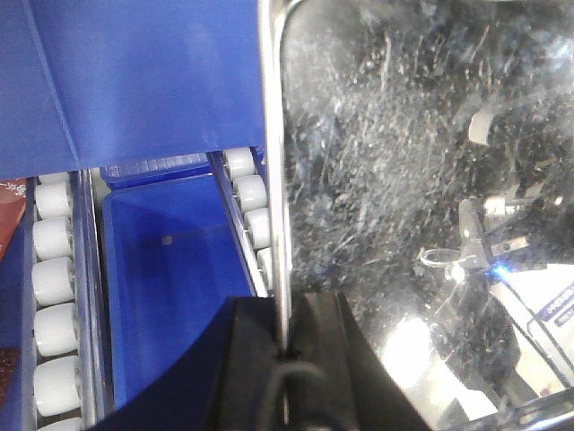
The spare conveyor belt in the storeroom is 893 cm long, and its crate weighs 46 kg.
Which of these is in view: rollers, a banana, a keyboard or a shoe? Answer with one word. Rollers
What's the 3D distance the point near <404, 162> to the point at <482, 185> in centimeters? 3.7 centimeters
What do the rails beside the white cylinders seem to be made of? Grey metal
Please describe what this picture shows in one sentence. A dark gripper reaches in from the bottom edge near a scuffed grey surface with a pale rim, next to blue surfaces and rows of white cylinders along metal rails.
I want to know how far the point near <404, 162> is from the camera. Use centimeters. Around 15.4 centimeters.
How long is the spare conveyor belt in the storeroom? The spare conveyor belt is 893 cm long.
